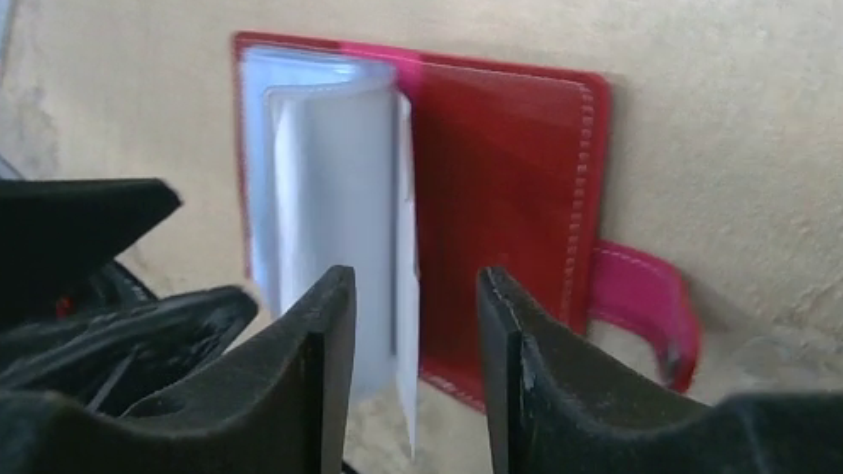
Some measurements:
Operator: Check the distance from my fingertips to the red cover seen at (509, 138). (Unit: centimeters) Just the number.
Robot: 5.2
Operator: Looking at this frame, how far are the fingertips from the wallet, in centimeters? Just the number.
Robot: 6.2
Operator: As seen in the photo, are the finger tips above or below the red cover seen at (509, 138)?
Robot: below
